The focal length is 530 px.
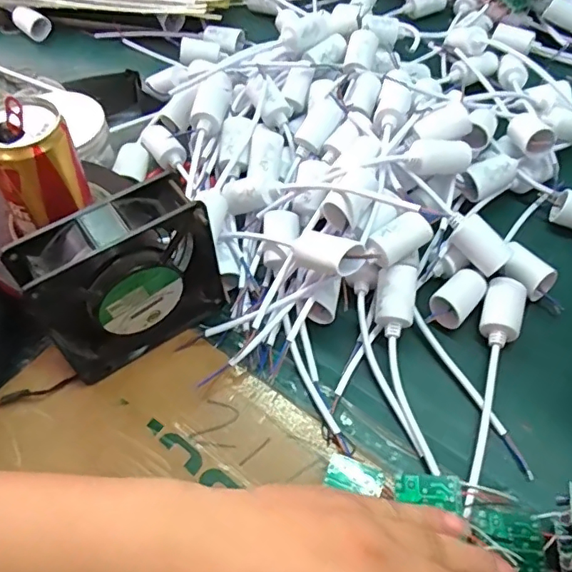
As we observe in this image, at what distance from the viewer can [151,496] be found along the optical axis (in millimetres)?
251

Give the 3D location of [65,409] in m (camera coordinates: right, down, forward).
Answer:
(-0.158, 0.089, 0.382)

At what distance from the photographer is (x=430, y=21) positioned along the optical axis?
68.2 cm

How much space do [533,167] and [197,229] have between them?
32.1 cm

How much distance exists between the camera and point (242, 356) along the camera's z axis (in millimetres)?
380

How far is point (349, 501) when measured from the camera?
0.260 metres

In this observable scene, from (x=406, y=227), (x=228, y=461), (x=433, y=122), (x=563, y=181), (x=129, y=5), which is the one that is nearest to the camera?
(x=228, y=461)

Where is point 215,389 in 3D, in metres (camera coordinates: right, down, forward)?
(-0.051, 0.074, 0.385)

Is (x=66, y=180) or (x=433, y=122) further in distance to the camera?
(x=433, y=122)

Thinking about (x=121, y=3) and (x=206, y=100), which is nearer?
(x=206, y=100)

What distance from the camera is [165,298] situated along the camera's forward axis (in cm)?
37.2

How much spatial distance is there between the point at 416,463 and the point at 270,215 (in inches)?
8.57

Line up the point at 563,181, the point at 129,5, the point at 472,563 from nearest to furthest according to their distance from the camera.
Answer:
the point at 472,563 → the point at 563,181 → the point at 129,5

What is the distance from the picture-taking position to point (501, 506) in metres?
0.327

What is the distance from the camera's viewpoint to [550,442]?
1.206 feet

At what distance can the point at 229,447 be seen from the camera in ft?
1.191

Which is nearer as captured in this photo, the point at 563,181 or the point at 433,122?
the point at 433,122

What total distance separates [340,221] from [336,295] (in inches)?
2.26

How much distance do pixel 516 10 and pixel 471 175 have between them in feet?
1.028

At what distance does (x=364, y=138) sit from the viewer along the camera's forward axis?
0.454 meters

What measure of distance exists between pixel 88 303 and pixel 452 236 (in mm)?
272

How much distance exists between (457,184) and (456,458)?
0.231 m

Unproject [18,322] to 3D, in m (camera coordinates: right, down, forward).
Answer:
(-0.190, 0.026, 0.380)
